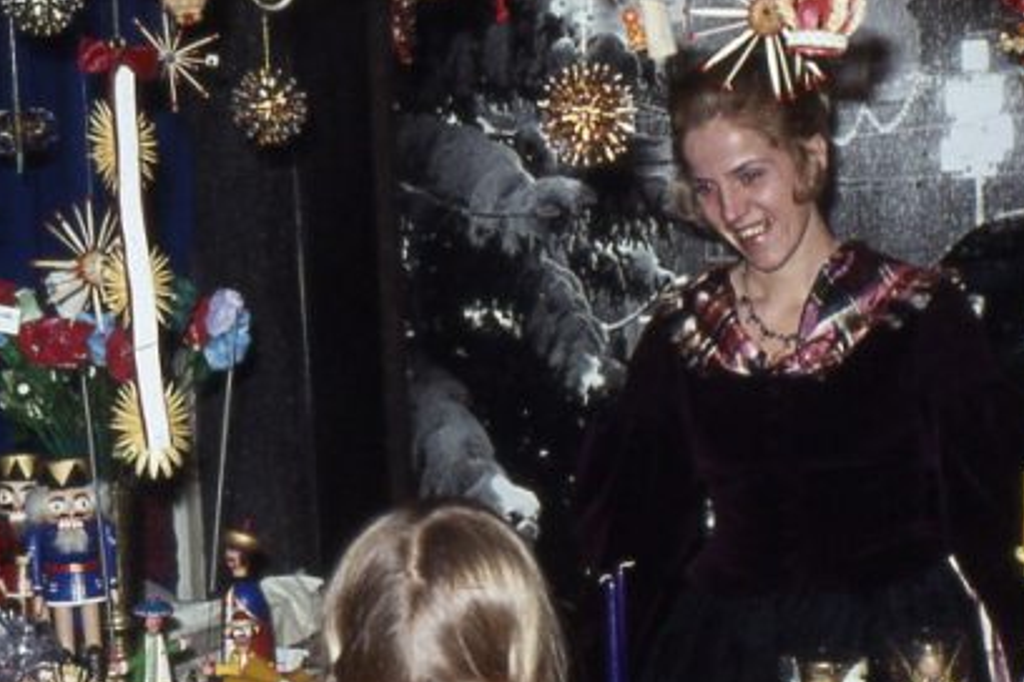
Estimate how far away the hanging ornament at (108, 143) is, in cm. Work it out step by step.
Endpoints: (108, 100), (108, 190)
Real span ≈ 13.4 cm
Span in the image = 190 - 100 = 90 px
Focal length ≈ 2090 px
Depth = focal length × real span / span in the image = 2090 × 13.4 / 90 = 311.2 cm
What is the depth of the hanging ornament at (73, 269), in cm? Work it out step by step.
Endpoints: (80, 203), (80, 318)
Real span ≈ 18.0 cm
Span in the image = 318 - 203 = 115 px
Depth = focal length × real span / span in the image = 2090 × 18.0 / 115 = 327.1 cm
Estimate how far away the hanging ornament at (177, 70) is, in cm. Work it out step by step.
Endpoints: (139, 22), (176, 109)
Real span ≈ 13.8 cm
Span in the image = √((176 - 139)² + (109 - 22)²) = 95 px
Depth = focal length × real span / span in the image = 2090 × 13.8 / 95 = 303.6 cm
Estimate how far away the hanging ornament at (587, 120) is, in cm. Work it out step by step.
Endpoints: (586, 56), (586, 170)
Real span ≈ 15.5 cm
Span in the image = 170 - 56 = 114 px
Depth = focal length × real span / span in the image = 2090 × 15.5 / 114 = 284.2 cm
